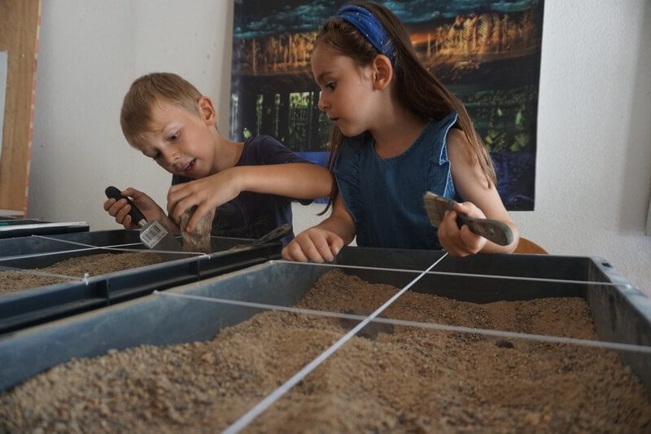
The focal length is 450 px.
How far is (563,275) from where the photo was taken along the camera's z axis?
2.45ft

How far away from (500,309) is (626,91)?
5.30 ft

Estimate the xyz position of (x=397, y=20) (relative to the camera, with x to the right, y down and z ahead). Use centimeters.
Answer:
(18, -48, 109)

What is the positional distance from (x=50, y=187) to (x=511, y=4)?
2.73m

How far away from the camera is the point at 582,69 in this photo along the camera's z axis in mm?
1882

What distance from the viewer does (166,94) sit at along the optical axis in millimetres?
1276

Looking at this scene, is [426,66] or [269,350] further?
[426,66]

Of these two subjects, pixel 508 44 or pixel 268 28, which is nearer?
pixel 508 44

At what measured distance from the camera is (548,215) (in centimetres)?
194

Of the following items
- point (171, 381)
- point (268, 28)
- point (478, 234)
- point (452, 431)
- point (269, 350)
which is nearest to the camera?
point (452, 431)

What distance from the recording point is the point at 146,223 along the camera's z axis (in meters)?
1.02

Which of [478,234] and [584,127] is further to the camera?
[584,127]

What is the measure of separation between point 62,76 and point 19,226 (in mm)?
2058

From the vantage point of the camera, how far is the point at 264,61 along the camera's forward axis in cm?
228

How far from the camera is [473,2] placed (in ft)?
6.35

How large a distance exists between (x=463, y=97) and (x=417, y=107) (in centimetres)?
101

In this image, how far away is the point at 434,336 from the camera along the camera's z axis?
1.88ft

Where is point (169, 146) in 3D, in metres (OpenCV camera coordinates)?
(-0.43, -0.20, 1.23)

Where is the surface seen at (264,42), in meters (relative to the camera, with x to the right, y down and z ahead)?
(-0.31, -0.89, 2.28)

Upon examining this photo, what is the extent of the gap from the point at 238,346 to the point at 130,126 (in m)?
0.95

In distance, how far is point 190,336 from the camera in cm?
52

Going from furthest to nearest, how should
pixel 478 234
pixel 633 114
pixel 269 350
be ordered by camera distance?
1. pixel 633 114
2. pixel 478 234
3. pixel 269 350

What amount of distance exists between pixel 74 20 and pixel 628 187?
10.1ft
